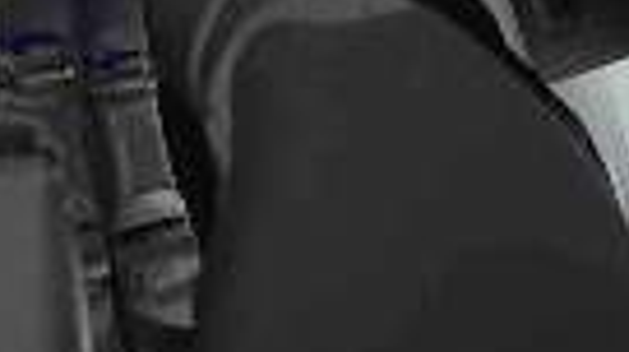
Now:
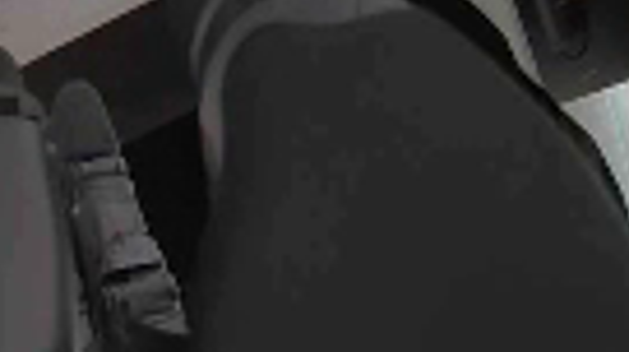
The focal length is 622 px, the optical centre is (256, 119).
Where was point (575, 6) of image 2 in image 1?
out of view
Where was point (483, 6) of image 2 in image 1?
out of view
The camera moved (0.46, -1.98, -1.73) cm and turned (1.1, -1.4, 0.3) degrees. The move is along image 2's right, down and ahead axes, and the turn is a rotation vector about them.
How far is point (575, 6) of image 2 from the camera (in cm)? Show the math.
Same point in image 1: out of view, so can't triangulate
Depth by eye ≈ 169.9 cm
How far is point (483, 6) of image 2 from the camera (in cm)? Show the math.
Same point in image 1: out of view, so can't triangulate
Depth by eye ≈ 156.1 cm
